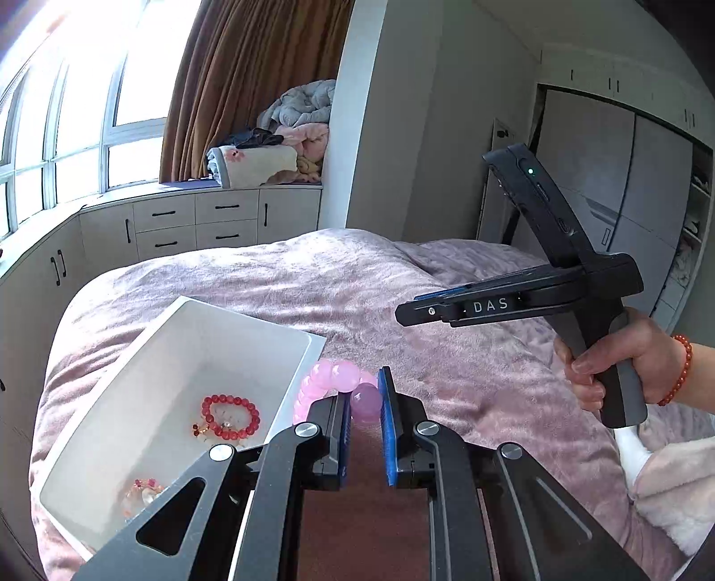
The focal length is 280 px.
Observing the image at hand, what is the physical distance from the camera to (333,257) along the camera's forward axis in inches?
23.34

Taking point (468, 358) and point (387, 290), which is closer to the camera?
point (468, 358)

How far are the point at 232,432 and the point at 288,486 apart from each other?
0.246 metres

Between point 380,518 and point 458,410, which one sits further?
point 458,410

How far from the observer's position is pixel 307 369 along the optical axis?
0.770 feet

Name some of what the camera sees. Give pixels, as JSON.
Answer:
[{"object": "brown curtain", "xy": [241, 81]}, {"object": "pink bracelet", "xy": [333, 380]}, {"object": "red bracelet", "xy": [233, 418]}]

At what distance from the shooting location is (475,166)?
1693 millimetres

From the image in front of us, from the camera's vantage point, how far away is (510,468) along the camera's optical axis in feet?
0.183

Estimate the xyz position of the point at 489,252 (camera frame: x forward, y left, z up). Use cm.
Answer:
(101.2, -52.1, 22.6)

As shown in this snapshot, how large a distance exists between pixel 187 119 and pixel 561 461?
2.169m

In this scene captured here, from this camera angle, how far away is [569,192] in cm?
167.3

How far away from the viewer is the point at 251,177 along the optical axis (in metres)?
1.239

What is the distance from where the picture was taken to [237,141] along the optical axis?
1.171m

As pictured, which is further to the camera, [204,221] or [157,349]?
[204,221]

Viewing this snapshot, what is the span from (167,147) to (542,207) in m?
1.997

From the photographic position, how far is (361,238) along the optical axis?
67.3 centimetres

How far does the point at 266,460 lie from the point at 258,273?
1.643ft

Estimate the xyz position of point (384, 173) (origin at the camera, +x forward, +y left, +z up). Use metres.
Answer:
(1.287, -0.124, 0.694)
